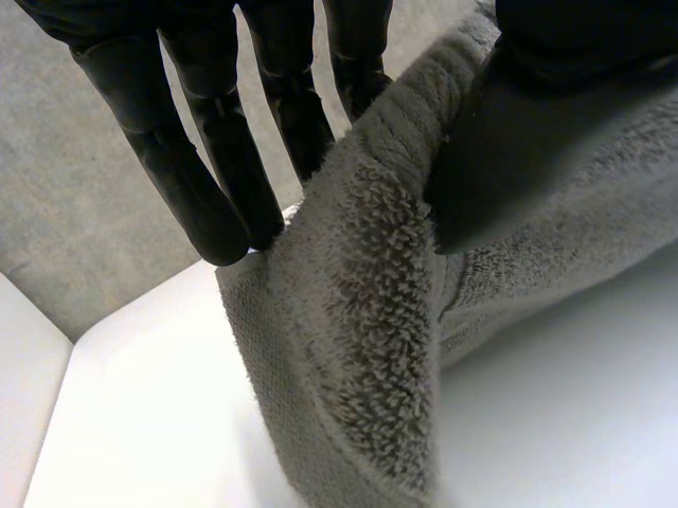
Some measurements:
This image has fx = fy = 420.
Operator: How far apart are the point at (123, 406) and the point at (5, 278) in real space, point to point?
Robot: distance from the point at (123, 406) to the point at (5, 278) is roughly 12.7 inches
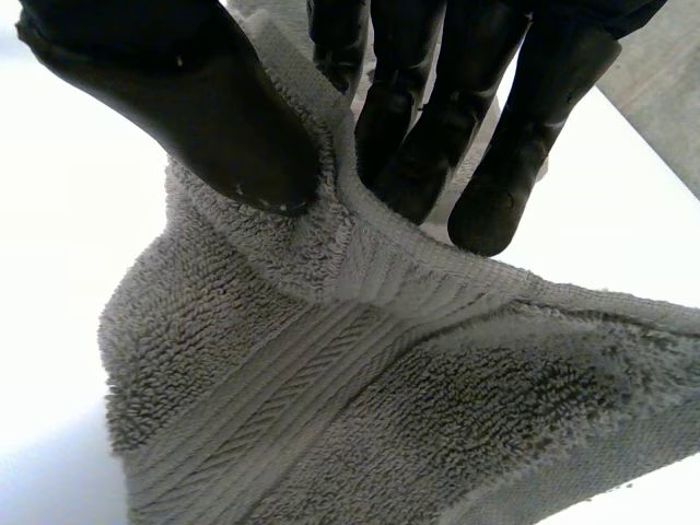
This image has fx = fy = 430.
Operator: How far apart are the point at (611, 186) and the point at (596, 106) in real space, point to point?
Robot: distance from the point at (611, 186) to the point at (596, 106) is roughly 7.1 inches
